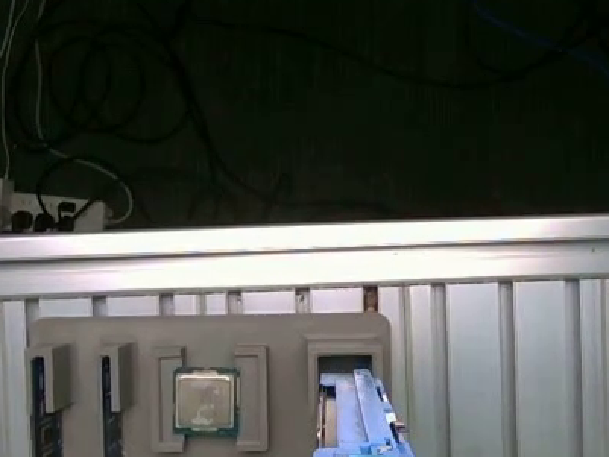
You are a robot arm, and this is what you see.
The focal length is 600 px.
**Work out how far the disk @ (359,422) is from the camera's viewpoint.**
0.172 metres

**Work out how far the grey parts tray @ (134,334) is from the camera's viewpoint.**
0.342 metres

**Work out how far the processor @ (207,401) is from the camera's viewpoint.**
0.329 metres

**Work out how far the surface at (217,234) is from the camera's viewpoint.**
0.356 metres

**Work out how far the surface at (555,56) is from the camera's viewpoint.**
1.210 metres

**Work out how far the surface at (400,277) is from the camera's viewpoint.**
0.352 metres

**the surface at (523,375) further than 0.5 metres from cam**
nope

